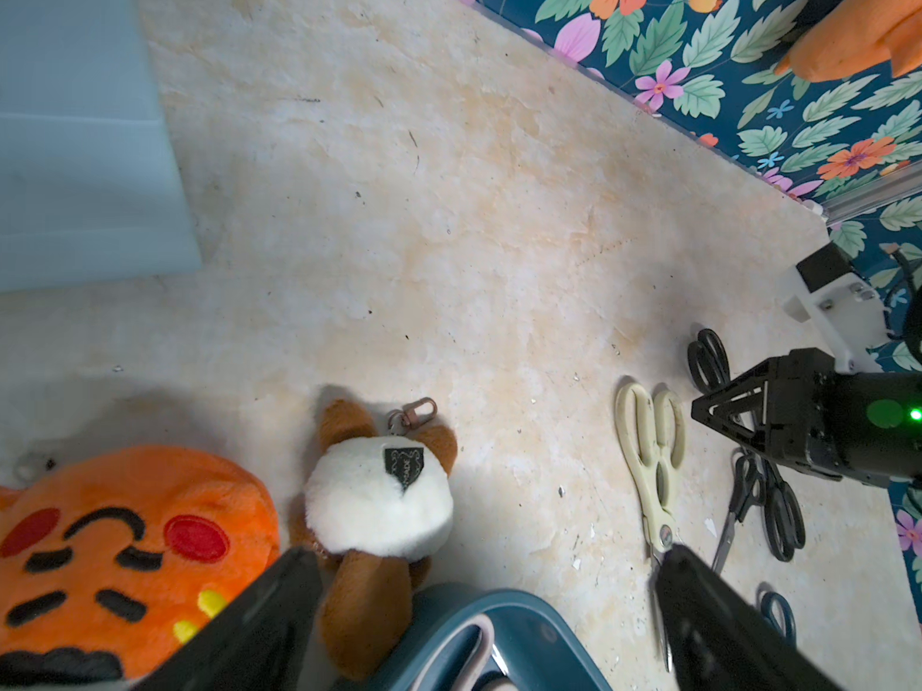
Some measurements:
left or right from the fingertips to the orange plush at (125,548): left
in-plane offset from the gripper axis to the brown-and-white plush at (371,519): left 0.055m; down 0.055m
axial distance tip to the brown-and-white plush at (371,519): 0.059m
